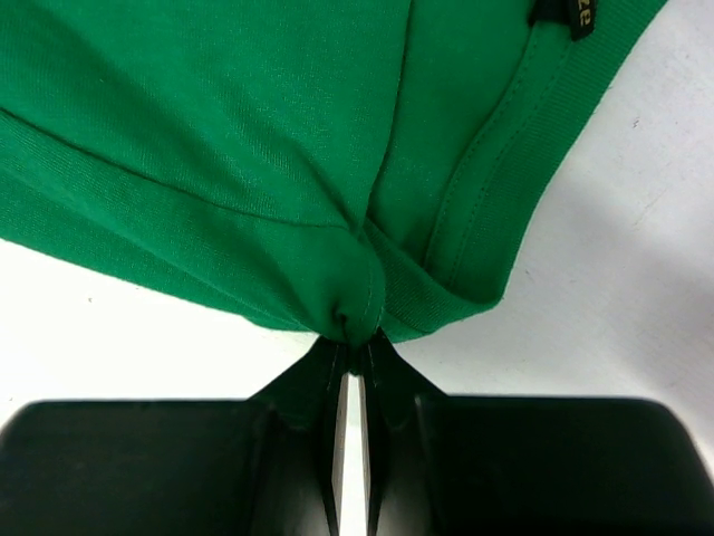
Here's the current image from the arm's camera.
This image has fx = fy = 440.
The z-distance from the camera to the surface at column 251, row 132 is 0.119 metres.
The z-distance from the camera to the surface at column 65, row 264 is 0.137 metres.
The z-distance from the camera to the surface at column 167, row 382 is 0.167 metres.
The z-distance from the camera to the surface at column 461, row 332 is 0.152 metres.
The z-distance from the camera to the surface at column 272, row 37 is 0.108 metres.
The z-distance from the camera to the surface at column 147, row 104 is 0.119 metres.
